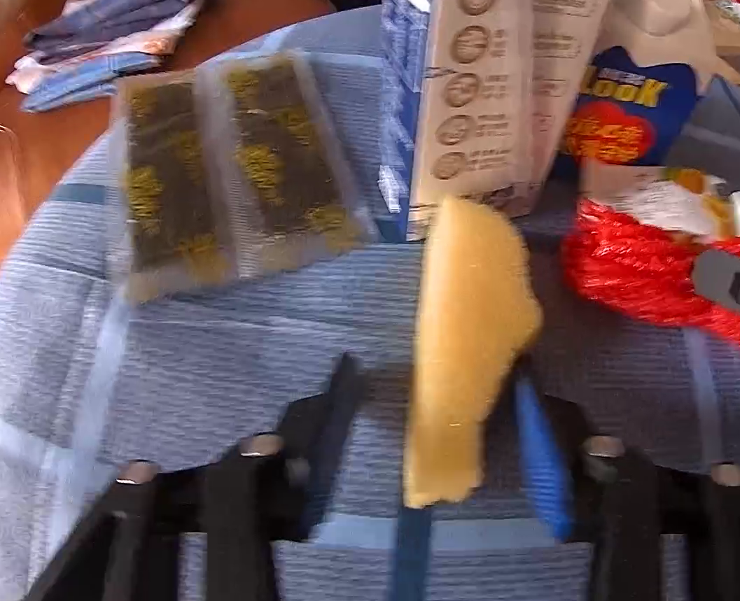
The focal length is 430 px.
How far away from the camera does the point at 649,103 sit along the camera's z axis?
5.18 inches

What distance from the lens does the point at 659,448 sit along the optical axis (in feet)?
0.378

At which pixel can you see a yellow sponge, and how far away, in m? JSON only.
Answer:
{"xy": [466, 338], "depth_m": 0.106}

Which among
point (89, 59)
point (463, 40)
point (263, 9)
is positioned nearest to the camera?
point (463, 40)

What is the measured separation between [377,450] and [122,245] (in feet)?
0.373

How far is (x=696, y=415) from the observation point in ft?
0.391

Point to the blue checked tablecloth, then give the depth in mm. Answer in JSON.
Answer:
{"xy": [222, 357], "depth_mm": 131}

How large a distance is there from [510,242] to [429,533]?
0.087 meters

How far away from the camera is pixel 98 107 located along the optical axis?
55.4 centimetres

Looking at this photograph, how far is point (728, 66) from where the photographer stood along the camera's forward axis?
1.973 feet

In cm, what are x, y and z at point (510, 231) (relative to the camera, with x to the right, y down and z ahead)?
(4.0, -2.0, 12.0)

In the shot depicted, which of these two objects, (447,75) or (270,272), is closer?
(447,75)

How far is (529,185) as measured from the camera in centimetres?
14.4

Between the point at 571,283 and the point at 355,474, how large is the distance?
0.096m

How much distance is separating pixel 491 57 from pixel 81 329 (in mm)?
154

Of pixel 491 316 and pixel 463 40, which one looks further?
pixel 491 316

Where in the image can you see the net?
(635, 275)

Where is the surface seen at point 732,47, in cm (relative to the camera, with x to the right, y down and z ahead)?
(91.8, -64.1, 66.9)

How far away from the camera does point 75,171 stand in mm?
165

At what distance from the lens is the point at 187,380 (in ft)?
0.413
